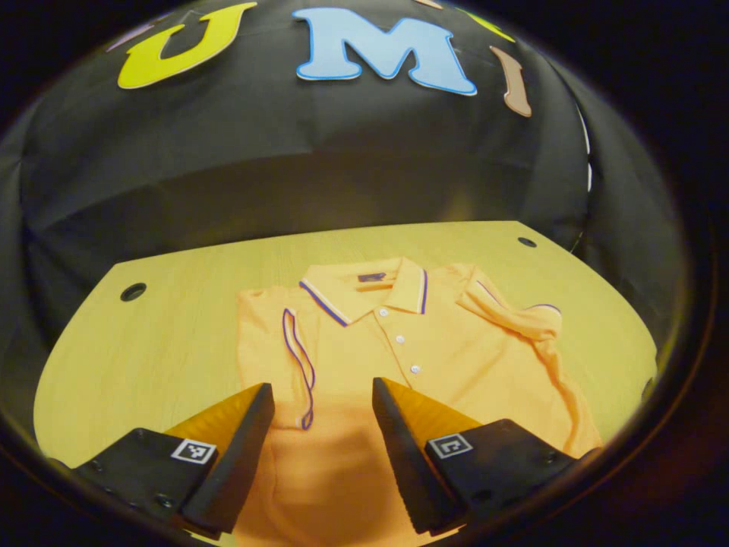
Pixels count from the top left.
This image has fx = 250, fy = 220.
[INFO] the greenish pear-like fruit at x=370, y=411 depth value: not in the image
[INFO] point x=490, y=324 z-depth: 10.6in
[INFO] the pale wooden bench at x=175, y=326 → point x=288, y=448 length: 8.9in
